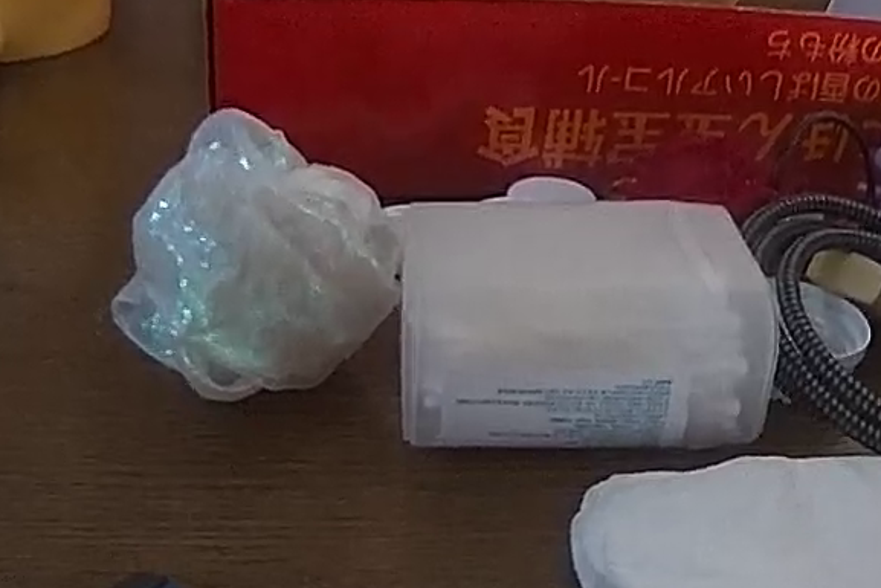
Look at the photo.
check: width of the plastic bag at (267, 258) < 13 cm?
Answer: yes
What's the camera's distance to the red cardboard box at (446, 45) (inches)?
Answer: 13.7
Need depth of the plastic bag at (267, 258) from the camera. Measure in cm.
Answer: 24.7
